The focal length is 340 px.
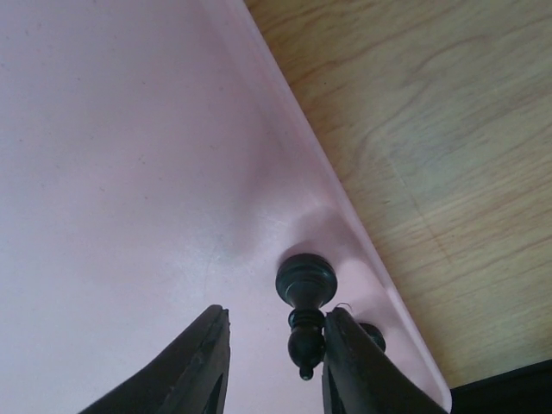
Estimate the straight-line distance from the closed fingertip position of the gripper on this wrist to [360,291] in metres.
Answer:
0.036

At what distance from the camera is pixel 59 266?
117 millimetres

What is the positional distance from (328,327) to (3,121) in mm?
105

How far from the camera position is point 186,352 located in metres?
0.066

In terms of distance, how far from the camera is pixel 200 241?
0.110 metres

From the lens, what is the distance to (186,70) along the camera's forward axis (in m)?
0.085

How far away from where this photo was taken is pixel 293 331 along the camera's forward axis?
9.2 cm

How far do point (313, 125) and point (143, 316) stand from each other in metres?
0.094

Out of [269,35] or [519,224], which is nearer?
[269,35]

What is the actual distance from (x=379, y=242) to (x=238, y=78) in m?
0.066

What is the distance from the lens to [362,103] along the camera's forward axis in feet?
0.292

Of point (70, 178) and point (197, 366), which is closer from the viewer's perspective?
point (197, 366)

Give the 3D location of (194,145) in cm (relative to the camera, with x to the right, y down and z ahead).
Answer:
(-2.3, -1.7, 9.4)

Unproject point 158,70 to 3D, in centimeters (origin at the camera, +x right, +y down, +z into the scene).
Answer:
(-3.0, -3.4, 8.5)

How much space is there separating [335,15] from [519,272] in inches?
3.98

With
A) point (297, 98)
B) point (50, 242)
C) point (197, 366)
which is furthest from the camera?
point (50, 242)

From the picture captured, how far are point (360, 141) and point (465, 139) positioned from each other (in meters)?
0.029

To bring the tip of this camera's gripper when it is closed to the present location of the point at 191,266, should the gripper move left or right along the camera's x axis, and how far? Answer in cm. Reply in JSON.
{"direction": "left", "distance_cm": 3.0}

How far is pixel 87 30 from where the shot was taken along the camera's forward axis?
0.081 meters

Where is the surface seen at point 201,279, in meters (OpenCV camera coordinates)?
(-0.026, 0.025, 0.117)

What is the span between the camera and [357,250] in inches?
4.30

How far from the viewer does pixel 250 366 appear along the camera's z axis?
0.454 feet

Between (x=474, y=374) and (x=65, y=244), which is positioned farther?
(x=474, y=374)

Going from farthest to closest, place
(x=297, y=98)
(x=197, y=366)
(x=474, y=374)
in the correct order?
(x=474, y=374) → (x=297, y=98) → (x=197, y=366)

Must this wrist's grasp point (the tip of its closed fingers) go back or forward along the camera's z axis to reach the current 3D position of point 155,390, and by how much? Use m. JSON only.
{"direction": "back", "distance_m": 0.041}

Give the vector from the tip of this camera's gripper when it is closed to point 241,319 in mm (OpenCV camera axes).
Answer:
(-14, 8, 30)

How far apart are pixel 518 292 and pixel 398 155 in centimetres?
7.0
